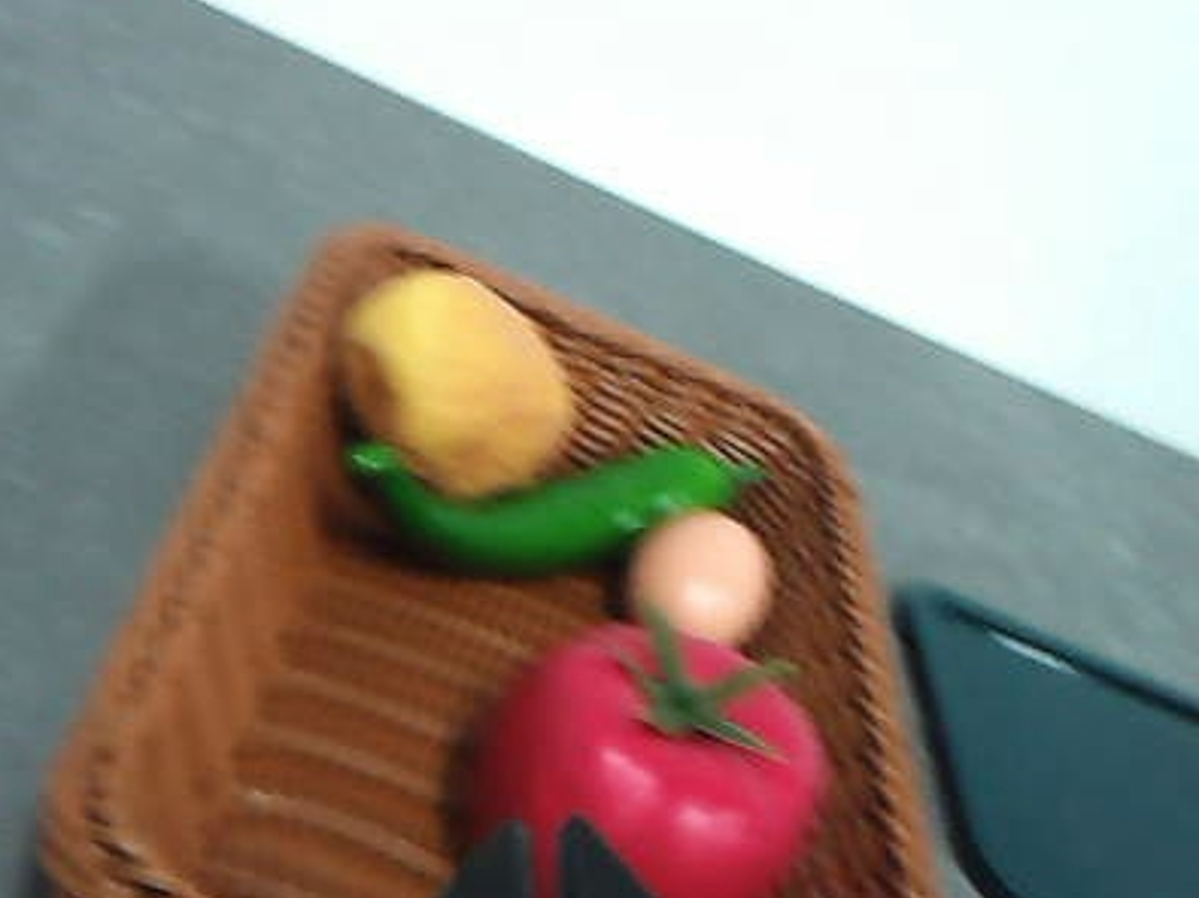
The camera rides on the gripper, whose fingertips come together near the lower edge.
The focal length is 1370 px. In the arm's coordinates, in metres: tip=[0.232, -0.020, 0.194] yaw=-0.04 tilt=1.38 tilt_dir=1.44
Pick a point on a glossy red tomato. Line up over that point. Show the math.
Glossy red tomato: pixel (645, 766)
Where the gripper would land: below the image
Offset right in the image ≈ 0.064 m
Offset up in the image ≈ 0.134 m
Image right, in the arm's axes = (cos(yaw), sin(yaw)) = (cos(-0.04), sin(-0.04)) = (0.999, -0.040)
Image up, in the arm's axes = (-sin(yaw), cos(yaw)) = (0.040, 0.999)
Move = offset right · image right + offset up · image up = 0.064 · (0.999, -0.040) + 0.134 · (0.040, 0.999) = (0.069, 0.131) m
New position = tip + move = (0.232, -0.020) + (0.069, 0.131) = (0.301, 0.111) m
Distance to move = √(0.069² + 0.131²) = 0.148 m
Lined up to begin with (within 0.02 m)? 0.148 ≥ 0.02, so no
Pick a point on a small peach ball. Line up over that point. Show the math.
Small peach ball: pixel (702, 577)
Where the gripper would land: below the image
Offset right in the image ≈ 0.102 m
Offset up in the image ≈ 0.254 m
Image right, in the arm's axes = (cos(yaw), sin(yaw)) = (cos(-0.04), sin(-0.04)) = (0.999, -0.040)
Image up, in the arm's axes = (-sin(yaw), cos(yaw)) = (0.040, 0.999)
Move = offset right · image right + offset up · image up = 0.102 · (0.999, -0.040) + 0.254 · (0.040, 0.999) = (0.112, 0.250) m
New position = tip + move = (0.232, -0.020) + (0.112, 0.250) = (0.344, 0.230) m
Distance to move = √(0.112² + 0.250²) = 0.274 m
Lined up to begin with (within 0.02 m)? 0.274 ≥ 0.02, so no
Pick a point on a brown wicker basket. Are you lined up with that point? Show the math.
Brown wicker basket: pixel (204, 772)
Where the gripper would land: below the image
Offset right in the image ≈ -0.021 m
Offset up in the image ≈ 0.147 m
Image right, in the arm's axes = (cos(yaw), sin(yaw)) = (cos(-0.04), sin(-0.04)) = (0.999, -0.040)
Image up, in the arm's axes = (-sin(yaw), cos(yaw)) = (0.040, 0.999)
Move = offset right · image right + offset up · image up = -0.021 · (0.999, -0.040) + 0.147 · (0.040, 0.999) = (-0.015, 0.148) m
New position = tip + move = (0.232, -0.020) + (-0.015, 0.148) = (0.217, 0.128) m
Distance to move = √((-0.015)² + 0.148²) = 0.149 m
Lined up (within 0.02 m)? 0.149 ≥ 0.02, so no
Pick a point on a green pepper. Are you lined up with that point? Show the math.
Green pepper: pixel (550, 508)
Where the gripper would land: below the image
Offset right in the image ≈ 0.054 m
Offset up in the image ≈ 0.273 m
Image right, in the arm's axes = (cos(yaw), sin(yaw)) = (cos(-0.04), sin(-0.04)) = (0.999, -0.040)
Image up, in the arm's axes = (-sin(yaw), cos(yaw)) = (0.040, 0.999)
Move = offset right · image right + offset up · image up = 0.054 · (0.999, -0.040) + 0.273 · (0.040, 0.999) = (0.065, 0.271) m
New position = tip + move = (0.232, -0.020) + (0.065, 0.271) = (0.297, 0.251) m
Distance to move = √(0.065² + 0.271²) = 0.279 m
Lined up (within 0.02 m)? 0.279 ≥ 0.02, so no
